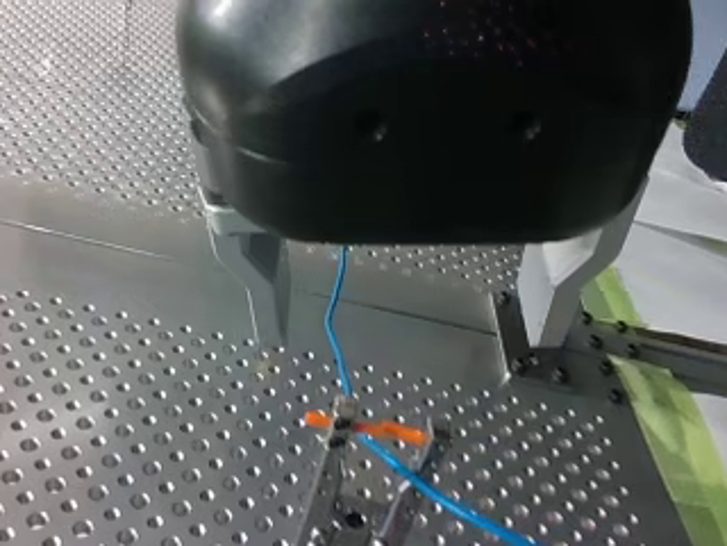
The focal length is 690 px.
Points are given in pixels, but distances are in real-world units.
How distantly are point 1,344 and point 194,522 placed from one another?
15.9cm

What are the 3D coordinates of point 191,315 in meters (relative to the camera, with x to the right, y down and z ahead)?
(-0.112, 0.027, 0.449)

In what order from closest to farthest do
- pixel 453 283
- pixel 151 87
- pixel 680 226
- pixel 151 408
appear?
pixel 151 408, pixel 453 283, pixel 151 87, pixel 680 226

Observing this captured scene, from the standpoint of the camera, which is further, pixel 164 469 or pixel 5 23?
pixel 5 23

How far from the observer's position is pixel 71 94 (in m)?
0.663

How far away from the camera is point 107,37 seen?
2.629 feet

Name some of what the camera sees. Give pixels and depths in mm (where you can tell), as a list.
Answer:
- orange-tabbed fork clip (364,431)
- perforated table (39,396): 366 mm

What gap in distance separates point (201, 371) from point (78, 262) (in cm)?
12.8

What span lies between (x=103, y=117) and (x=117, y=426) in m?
0.375

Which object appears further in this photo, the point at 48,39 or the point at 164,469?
the point at 48,39

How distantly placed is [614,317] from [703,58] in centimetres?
78.9

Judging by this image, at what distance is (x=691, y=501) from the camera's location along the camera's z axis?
42.3cm

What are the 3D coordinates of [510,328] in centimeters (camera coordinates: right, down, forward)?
(11.1, 4.2, 52.0)

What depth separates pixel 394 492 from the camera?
37.1cm

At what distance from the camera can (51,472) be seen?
0.330 m

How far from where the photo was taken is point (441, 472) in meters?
0.392

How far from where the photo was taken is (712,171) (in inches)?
41.12

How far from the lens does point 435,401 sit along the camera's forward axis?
1.440ft
